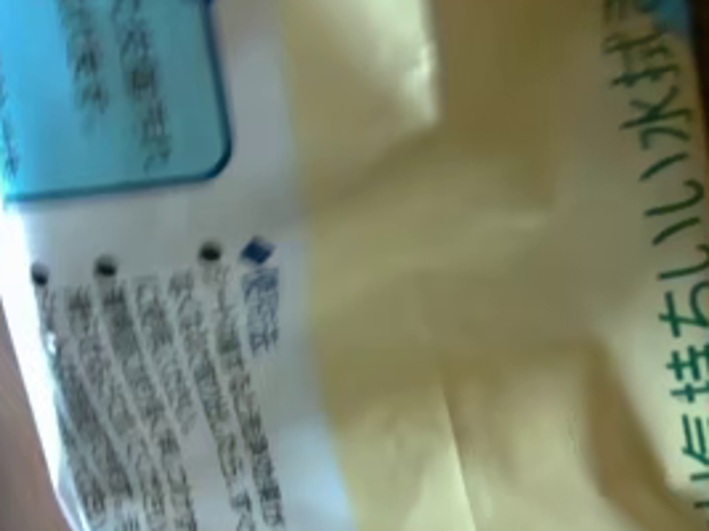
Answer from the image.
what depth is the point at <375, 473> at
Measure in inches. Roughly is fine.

4 inches

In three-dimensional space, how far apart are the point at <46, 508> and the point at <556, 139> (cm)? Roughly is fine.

23 centimetres

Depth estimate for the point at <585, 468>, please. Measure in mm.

90 millimetres

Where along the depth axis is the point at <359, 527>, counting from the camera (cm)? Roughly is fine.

9 centimetres

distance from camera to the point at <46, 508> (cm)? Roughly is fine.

26 centimetres

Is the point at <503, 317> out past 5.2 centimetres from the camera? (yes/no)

yes

